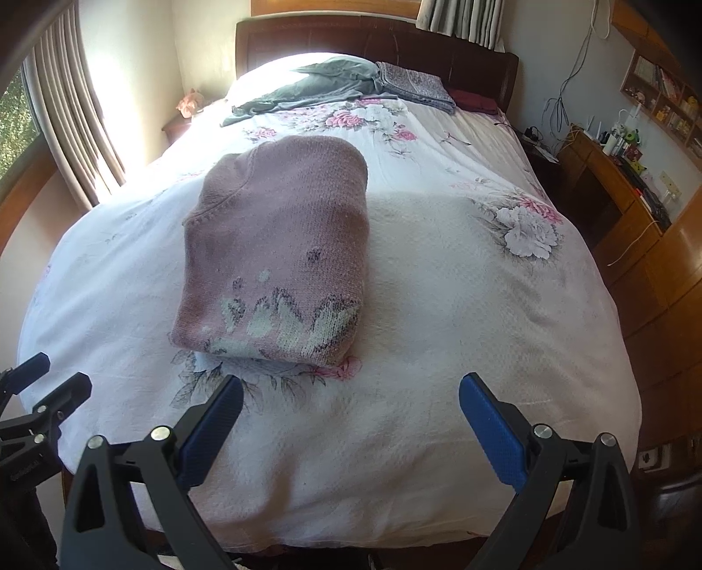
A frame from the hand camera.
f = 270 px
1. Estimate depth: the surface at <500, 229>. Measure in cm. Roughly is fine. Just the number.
40
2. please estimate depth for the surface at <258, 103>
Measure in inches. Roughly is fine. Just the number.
35
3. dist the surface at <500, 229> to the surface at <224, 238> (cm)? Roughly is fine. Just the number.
42
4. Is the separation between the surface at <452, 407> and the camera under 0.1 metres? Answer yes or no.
no
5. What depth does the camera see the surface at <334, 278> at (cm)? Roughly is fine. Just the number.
24
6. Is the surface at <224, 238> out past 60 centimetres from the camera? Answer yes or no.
no
